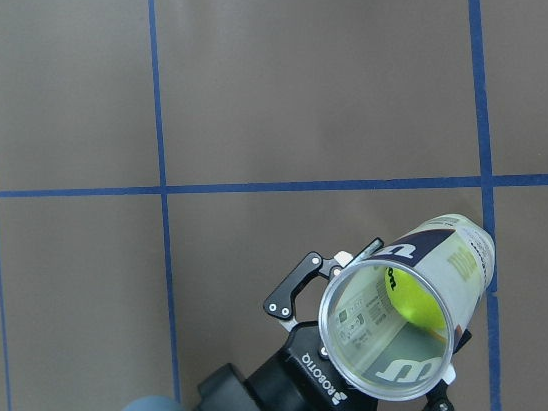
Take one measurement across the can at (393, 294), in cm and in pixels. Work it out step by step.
Actual size ≈ 7.4 cm
Endpoints: (342, 270), (464, 328)
Size in pixels = √((464 − 342)² + (328 − 270)²) = 135 px
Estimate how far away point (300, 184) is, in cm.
51.1
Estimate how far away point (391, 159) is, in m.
0.46
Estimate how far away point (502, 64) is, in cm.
40.8
